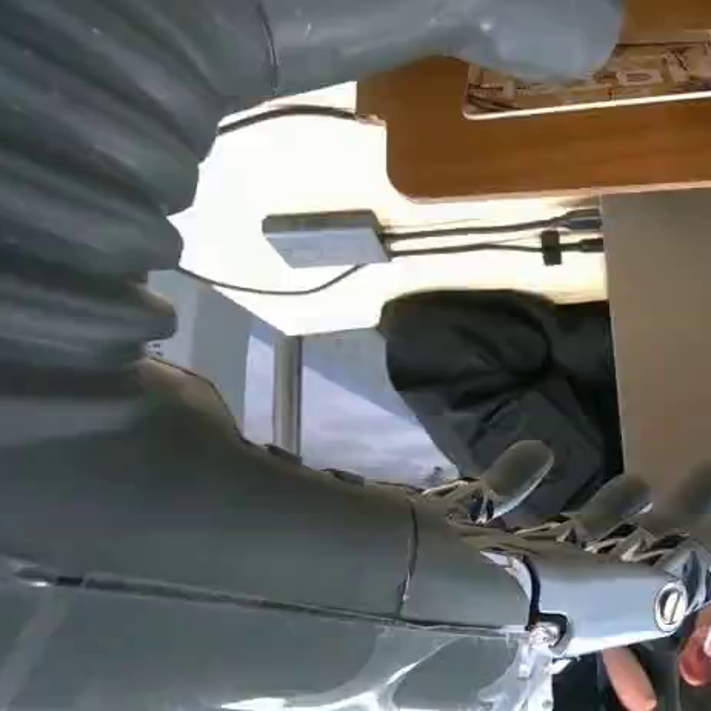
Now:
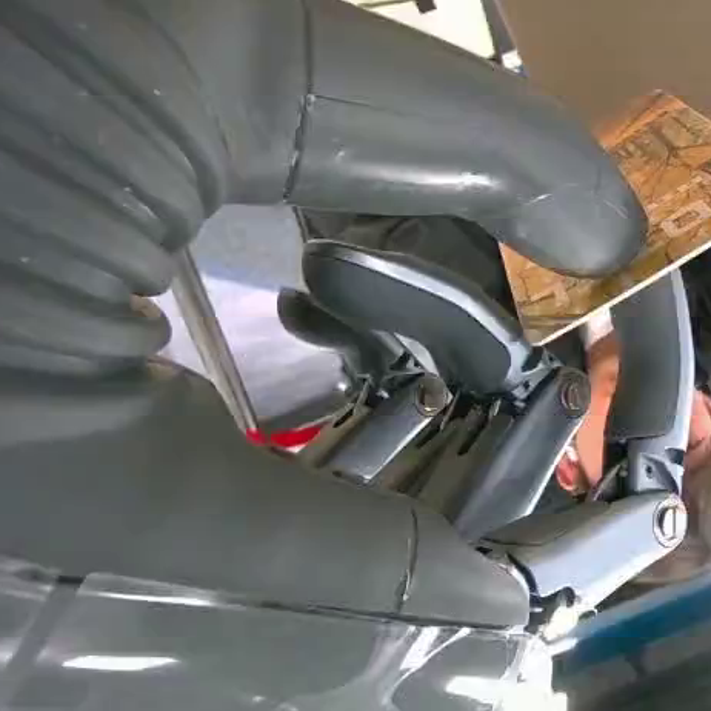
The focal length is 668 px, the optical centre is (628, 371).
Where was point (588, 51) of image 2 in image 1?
[684, 367]
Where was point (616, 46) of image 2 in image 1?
out of view
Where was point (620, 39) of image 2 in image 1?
out of view
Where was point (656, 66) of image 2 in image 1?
out of view
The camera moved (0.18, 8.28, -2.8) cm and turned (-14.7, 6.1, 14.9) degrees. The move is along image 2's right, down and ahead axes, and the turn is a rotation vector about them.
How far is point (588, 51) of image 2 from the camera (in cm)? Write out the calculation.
In image 1: (684, 367)
Lens distortion: small
Corrected for the turn = (684, 367) rotated by (14.7, -6.1, -14.9) degrees = (588, 188)
Disparity in y = 188 - 51 = 137 px
Pixels from centre = 188 - 371 = -183 px
Depth = (focal length * move down - pixels from centre * move ahead) / disparity = (668 * 8.28 - (-183) * (-2.8)) / 137 = (5531.04 - 512.4) / 137 = 5018.64 / 137 = 36.6 cm
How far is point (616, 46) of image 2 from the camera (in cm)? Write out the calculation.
In image 1: out of view, so can't triangulate
Depth by eye ~ 36.0 cm
